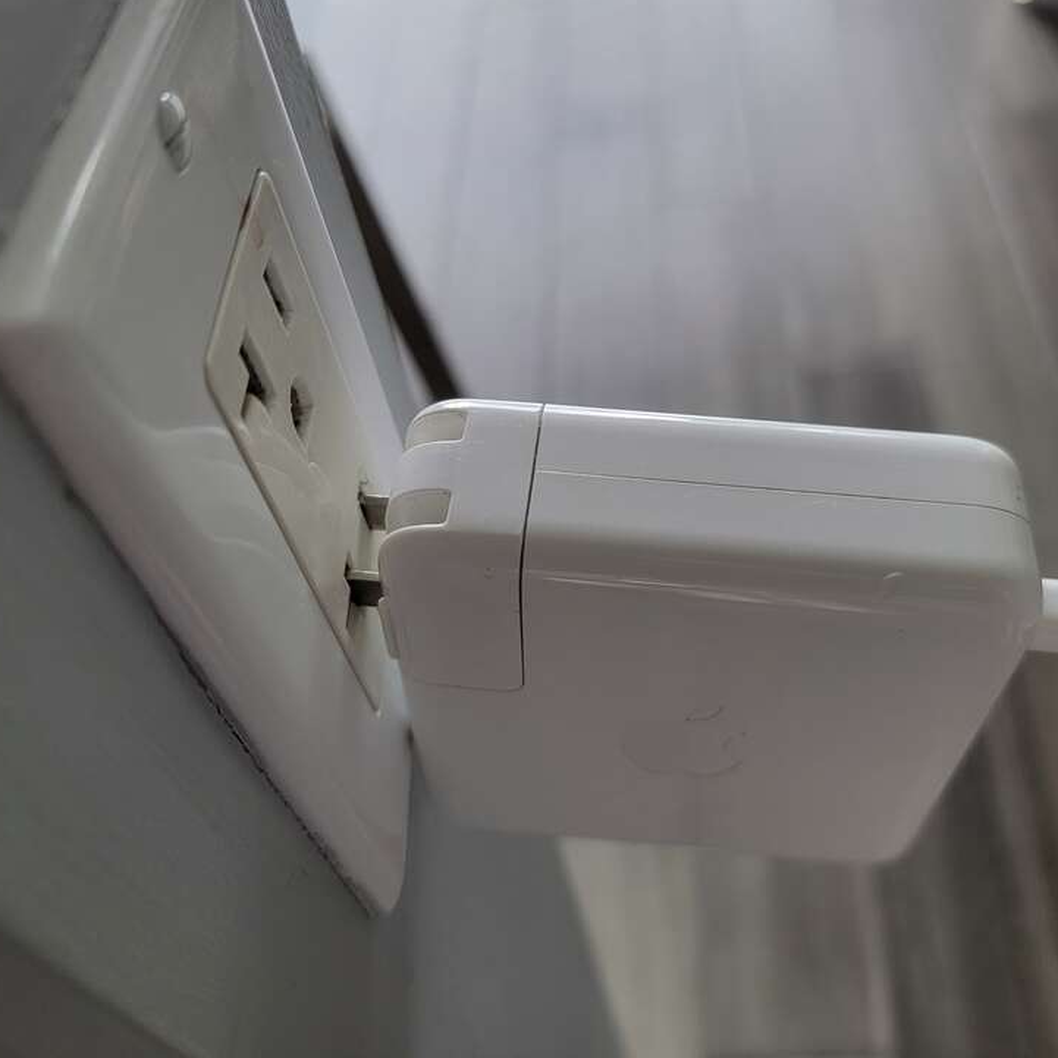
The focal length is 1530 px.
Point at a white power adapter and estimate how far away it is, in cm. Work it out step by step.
Pixel: (700, 619)
Edge pixels: (383, 606), (1026, 639)
Size in pixels = sqrt((1026 - 383)^2 + (639 - 606)^2) = 644 px
True size ≈ 8.0 cm
Depth = focal length * true size / size in pixels = 1530 * 8.0 / 644 = 19.0 cm
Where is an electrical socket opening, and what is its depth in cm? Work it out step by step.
Pixel: (297, 418)
Edge pixels: (258, 172), (371, 702)
Size in pixels = sqrt((371 - 258)^2 + (702 - 172)^2) = 542 px
True size ≈ 6.6 cm
Depth = focal length * true size / size in pixels = 1530 * 6.6 / 542 = 18.6 cm
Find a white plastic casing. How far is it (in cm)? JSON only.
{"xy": [154, 404], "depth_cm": 14.7}
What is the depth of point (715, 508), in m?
0.183
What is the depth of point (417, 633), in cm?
19.7
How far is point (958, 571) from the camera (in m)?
0.180
